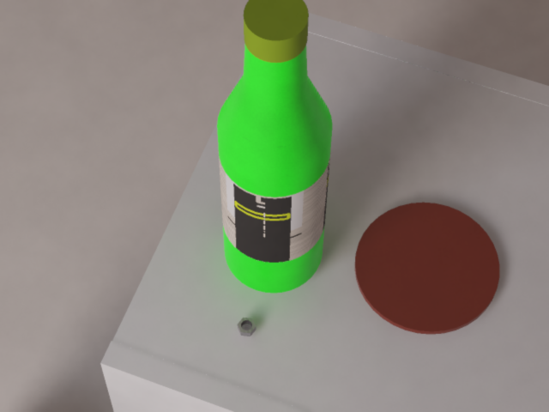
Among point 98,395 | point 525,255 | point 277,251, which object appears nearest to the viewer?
point 277,251

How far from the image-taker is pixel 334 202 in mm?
827

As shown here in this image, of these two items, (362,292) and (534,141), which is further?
(534,141)

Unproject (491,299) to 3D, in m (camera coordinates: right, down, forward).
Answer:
(0.129, 0.056, 0.791)

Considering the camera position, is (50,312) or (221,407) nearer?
(221,407)

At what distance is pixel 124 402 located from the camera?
0.817 meters

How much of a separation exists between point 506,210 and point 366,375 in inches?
5.60

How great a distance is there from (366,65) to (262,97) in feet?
0.813

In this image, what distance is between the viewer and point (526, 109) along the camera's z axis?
2.829 ft

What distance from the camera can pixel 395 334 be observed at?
783 mm

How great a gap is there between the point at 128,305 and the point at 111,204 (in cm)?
9.8

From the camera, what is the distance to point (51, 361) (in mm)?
1086

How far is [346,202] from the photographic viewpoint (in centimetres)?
82.8

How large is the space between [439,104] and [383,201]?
8.3 centimetres

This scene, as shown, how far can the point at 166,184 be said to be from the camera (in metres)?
1.169

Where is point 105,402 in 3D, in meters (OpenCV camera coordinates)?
(-0.135, 0.158, 1.068)

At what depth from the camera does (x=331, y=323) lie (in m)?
0.787

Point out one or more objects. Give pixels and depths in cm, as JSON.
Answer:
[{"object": "coaster", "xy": [426, 268], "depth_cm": 80.1}]
